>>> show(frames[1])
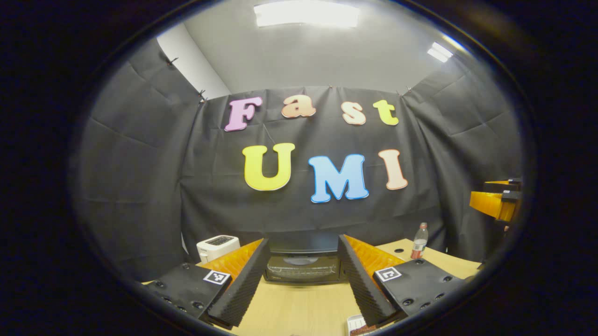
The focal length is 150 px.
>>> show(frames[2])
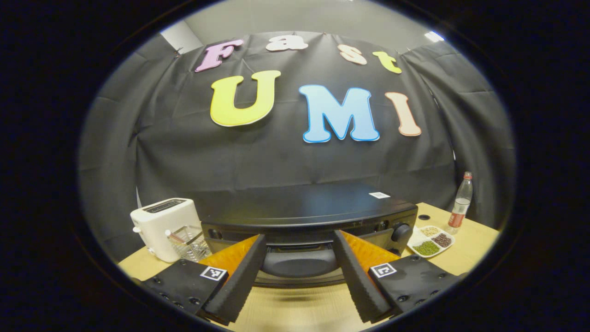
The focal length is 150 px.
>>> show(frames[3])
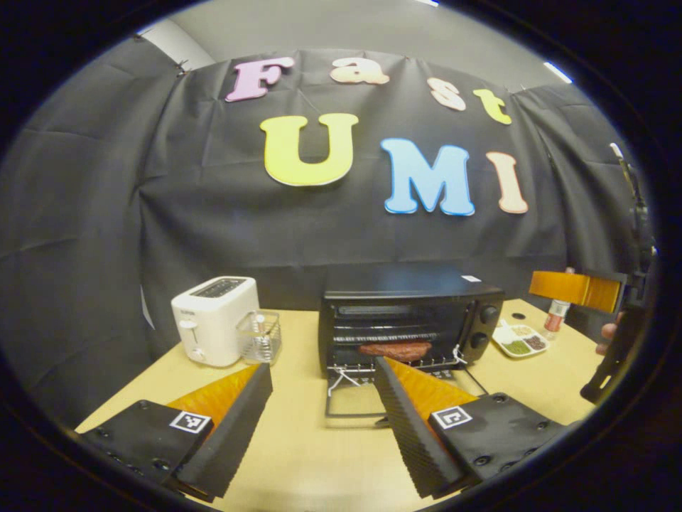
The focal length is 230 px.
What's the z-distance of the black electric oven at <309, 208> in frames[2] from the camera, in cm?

24.1 cm.

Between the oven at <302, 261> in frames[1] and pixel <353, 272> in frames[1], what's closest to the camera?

Pixel <353, 272> in frames[1].

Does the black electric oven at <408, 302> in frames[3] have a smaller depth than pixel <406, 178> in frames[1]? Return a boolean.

True

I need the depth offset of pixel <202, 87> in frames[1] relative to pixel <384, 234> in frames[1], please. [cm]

79.3 cm.

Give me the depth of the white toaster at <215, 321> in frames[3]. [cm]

39.5 cm.

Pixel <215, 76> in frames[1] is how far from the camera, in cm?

185.8 cm.

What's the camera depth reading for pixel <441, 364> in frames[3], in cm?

40.8 cm.

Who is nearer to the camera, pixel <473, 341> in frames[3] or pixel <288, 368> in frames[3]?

Pixel <473, 341> in frames[3].

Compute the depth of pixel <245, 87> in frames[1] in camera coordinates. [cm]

232.2 cm.

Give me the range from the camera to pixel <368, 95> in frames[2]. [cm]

60.3 cm.

